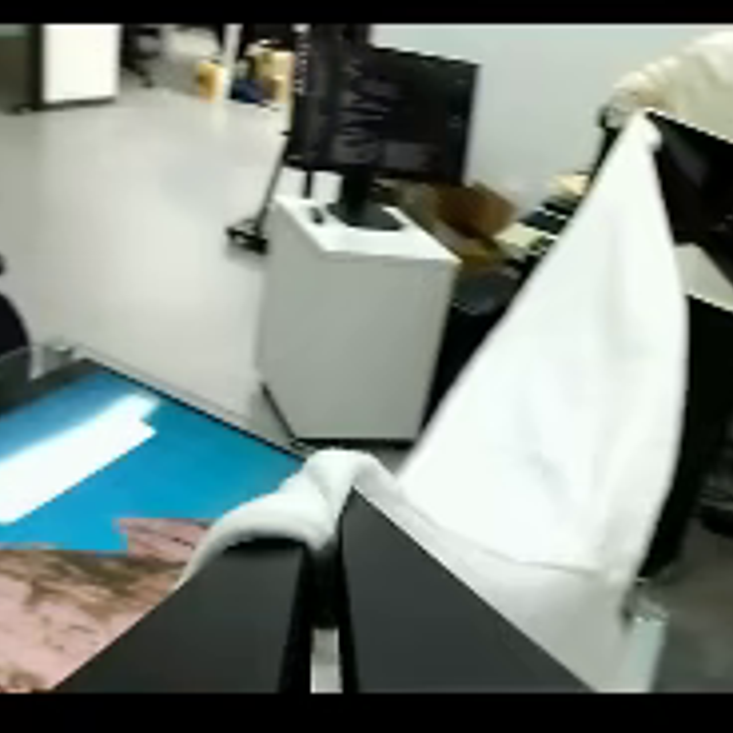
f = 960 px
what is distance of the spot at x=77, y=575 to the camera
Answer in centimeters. 103.7cm
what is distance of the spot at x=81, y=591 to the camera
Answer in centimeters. 101.7cm
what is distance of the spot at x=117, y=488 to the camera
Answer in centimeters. 119.8cm
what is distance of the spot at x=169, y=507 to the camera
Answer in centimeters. 118.8cm
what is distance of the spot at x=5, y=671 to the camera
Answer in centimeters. 90.0cm
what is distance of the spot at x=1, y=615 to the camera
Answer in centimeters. 95.6cm
